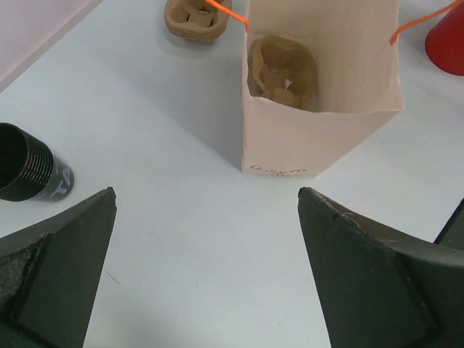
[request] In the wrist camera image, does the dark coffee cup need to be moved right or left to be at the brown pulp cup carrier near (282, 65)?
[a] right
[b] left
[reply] a
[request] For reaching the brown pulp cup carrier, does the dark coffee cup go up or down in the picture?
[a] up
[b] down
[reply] a
